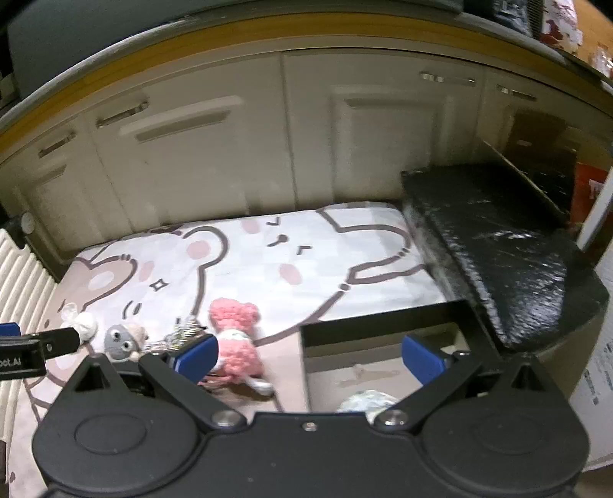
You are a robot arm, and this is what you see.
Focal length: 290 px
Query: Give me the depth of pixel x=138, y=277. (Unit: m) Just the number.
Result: 0.429
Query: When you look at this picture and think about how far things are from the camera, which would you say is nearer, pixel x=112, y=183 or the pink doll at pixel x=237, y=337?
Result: pink doll at pixel x=237, y=337
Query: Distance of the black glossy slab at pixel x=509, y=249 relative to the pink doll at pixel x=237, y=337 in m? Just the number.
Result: 0.357
